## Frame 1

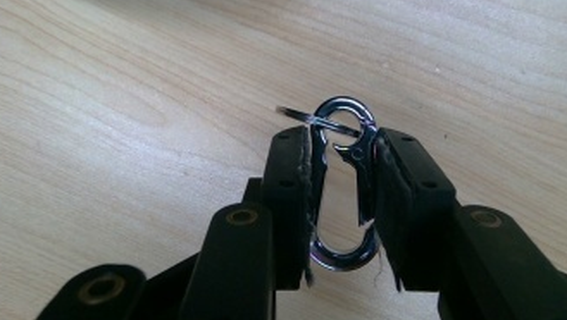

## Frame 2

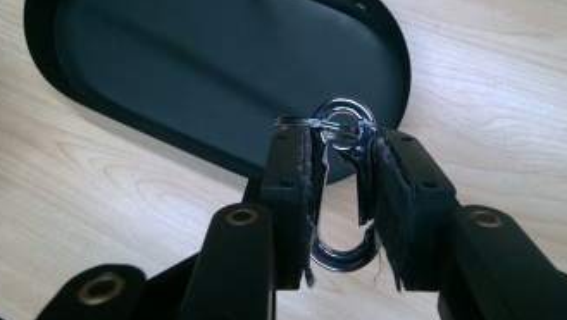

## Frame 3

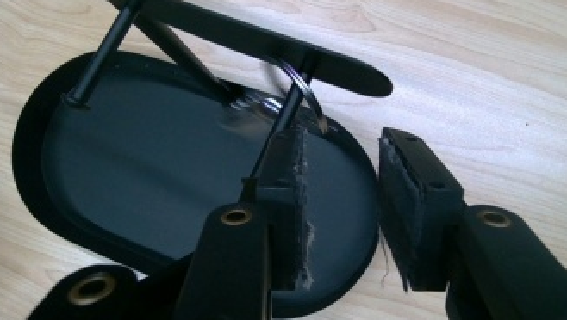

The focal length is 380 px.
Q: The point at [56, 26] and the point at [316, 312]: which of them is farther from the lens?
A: point at [56, 26]
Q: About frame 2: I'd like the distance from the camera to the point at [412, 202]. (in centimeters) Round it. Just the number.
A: 7
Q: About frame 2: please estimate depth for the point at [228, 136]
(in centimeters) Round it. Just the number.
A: 29
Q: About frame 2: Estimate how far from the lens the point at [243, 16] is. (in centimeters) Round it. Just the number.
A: 29
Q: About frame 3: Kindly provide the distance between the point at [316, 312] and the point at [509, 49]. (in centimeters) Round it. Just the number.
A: 25
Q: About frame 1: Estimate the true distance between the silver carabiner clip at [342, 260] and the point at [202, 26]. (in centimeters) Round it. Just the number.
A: 10
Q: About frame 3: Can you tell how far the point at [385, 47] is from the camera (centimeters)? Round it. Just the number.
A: 30
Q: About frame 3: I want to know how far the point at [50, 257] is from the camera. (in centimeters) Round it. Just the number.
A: 33
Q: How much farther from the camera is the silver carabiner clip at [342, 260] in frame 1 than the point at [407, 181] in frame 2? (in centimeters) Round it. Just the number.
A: 3
